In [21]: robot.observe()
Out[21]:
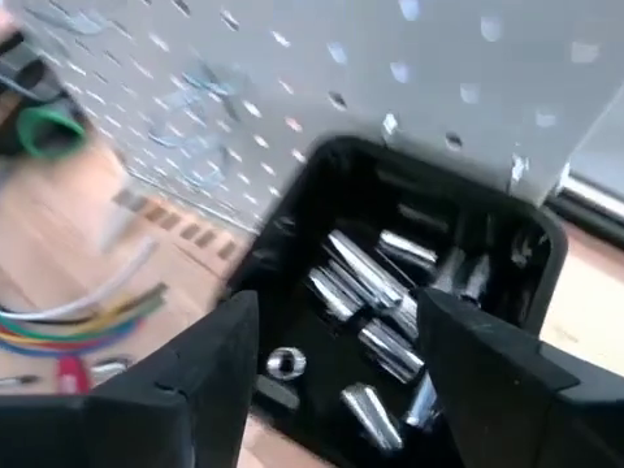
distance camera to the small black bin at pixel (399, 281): 0.183 m
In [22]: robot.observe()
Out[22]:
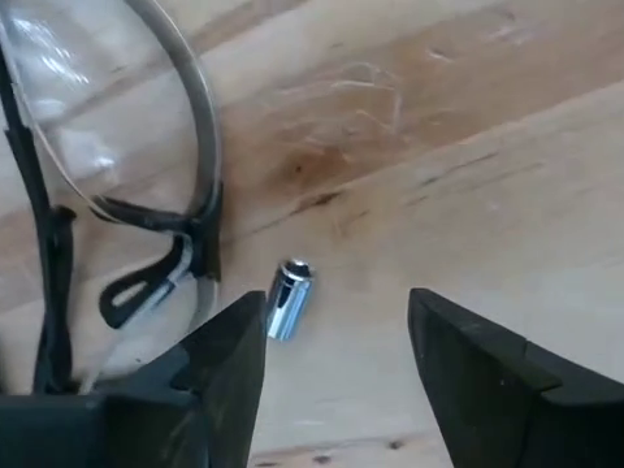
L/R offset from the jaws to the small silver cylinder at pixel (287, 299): 0.015 m left
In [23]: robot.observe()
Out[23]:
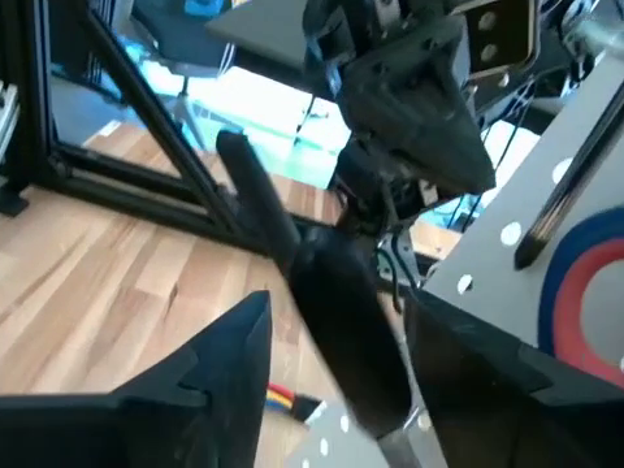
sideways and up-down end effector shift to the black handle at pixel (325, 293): 0.005 m left, 0.010 m up
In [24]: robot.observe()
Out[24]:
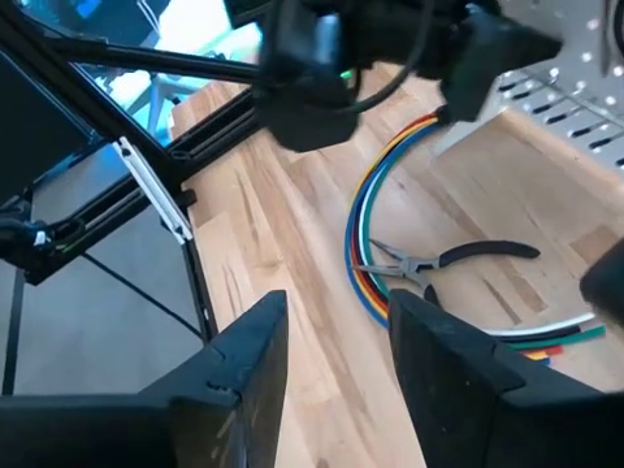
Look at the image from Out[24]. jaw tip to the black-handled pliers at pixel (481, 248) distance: 0.290 m
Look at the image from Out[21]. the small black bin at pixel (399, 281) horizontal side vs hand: right
